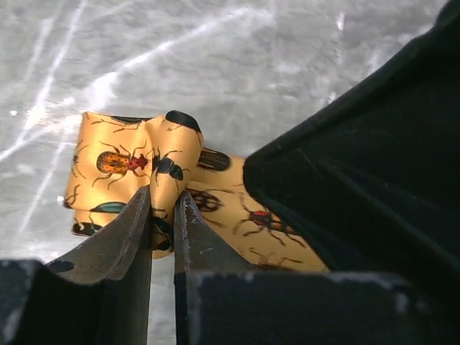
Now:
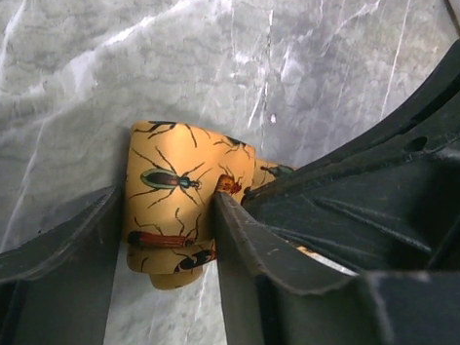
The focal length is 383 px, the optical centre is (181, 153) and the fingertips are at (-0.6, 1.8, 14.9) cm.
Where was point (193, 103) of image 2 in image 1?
[216, 113]
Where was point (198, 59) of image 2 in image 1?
[224, 73]
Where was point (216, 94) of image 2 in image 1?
[248, 105]
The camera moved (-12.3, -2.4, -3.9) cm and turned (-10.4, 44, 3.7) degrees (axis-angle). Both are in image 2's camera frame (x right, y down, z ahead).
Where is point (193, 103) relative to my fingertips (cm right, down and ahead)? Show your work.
Match in image 1: (216, 113)
Lens distortion: small
Without the rotation = (216, 113) rotated by (10.4, -44, -3.7) degrees = (-141, 23)
Parallax in x = -141 - 193 = -334 px
Pixels from centre = -141 - 181 = -322 px
Depth = (focal length × move right - pixels from centre × move ahead) / parallax = (383 × (-12.3) - (-322) × (-3.9)) / (-334) = (-4710.9 - 1255.8) / (-334) = -5966.7 / (-334) = 17.9 cm
Right of the camera = (x - centre x) × depth / focal length = (193 - 181) × 17.9 / 383 = 0.6 cm
Down from the camera = (y - centre y) × depth / focal length = (103 - 153) × 17.9 / 383 = -2.3 cm
Offset = (right, down, depth) - fingertips = (0.6, -2.3, 17.9) - (-0.6, 1.8, 14.9) = (1.2, -4.1, 3.0) cm
Between the fingers? no
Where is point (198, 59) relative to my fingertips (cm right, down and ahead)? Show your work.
Match in image 1: (224, 73)
Lens distortion: small
Without the rotation = (224, 73) rotated by (10.4, -44, -3.7) degrees = (-135, -32)
Parallax in x = -135 - 198 = -333 px
Pixels from centre = -135 - 181 = -316 px
Depth = (focal length × move right - pixels from centre × move ahead) / parallax = (383 × (-12.3) - (-316) × (-3.9)) / (-333) = (-4710.9 - 1232.4) / (-333) = -5943.3 / (-333) = 17.8 cm
Right of the camera = (x - centre x) × depth / focal length = (198 - 181) × 17.8 / 383 = 0.8 cm
Down from the camera = (y - centre y) × depth / focal length = (59 - 153) × 17.8 / 383 = -4.4 cm
Offset = (right, down, depth) - fingertips = (0.8, -4.4, 17.8) - (-0.6, 1.8, 14.9) = (1.4, -6.2, 2.9) cm
Between the fingers? no
